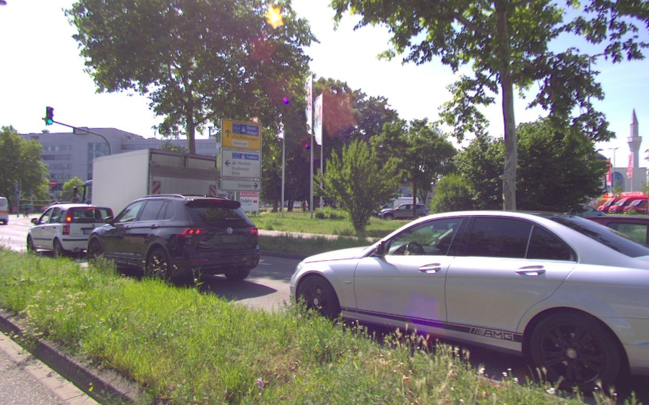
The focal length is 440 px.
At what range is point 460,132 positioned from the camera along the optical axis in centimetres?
1522

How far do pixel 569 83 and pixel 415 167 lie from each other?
1599cm

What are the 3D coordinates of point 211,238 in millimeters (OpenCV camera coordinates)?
(-1939, 595, 7473)

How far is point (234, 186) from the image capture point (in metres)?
18.2

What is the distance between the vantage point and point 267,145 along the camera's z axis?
2176cm

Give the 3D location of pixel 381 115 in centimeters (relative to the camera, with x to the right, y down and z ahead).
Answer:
(1033, -1526, 7851)

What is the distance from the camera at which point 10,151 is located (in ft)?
257

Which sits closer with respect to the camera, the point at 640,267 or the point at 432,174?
the point at 640,267

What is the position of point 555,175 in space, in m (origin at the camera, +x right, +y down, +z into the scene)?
(9.17, -1.04, 17.29)

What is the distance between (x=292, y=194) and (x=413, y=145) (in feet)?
112

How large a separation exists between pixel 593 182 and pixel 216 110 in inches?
646

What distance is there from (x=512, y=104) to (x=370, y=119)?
6859cm

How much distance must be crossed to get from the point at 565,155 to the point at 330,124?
42.2 m

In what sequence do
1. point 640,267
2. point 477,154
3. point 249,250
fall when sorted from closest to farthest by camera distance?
point 640,267 → point 249,250 → point 477,154

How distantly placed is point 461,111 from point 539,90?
2.44m

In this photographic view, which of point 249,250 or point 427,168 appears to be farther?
point 427,168

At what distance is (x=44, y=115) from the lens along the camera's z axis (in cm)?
2034

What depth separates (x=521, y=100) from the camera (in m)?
15.4

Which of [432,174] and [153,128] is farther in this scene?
[432,174]

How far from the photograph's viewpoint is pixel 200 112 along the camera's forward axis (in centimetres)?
2310

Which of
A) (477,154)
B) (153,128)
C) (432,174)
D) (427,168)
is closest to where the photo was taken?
(477,154)

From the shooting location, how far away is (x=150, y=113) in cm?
2027

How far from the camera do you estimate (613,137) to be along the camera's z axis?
12558 mm
